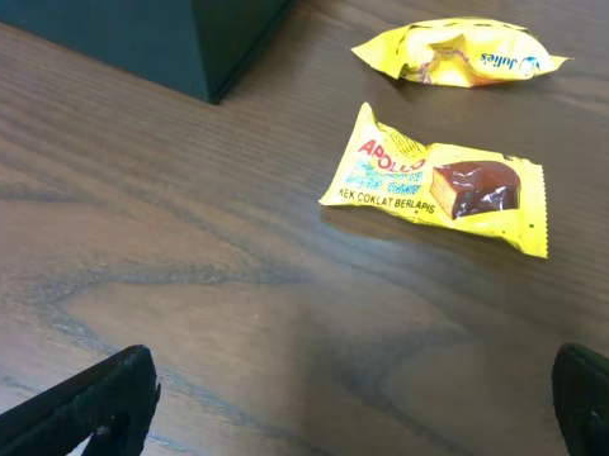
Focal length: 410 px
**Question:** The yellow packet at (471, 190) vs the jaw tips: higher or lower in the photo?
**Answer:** The yellow packet at (471, 190) is higher in the photo.

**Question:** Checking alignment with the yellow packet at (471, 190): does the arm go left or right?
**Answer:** It's right for the yellow packet at (471, 190).

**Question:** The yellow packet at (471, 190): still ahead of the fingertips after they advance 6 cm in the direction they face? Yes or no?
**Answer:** yes

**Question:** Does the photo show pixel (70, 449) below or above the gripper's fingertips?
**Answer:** Pixel (70, 449) appears below the gripper's fingertips in the photo.

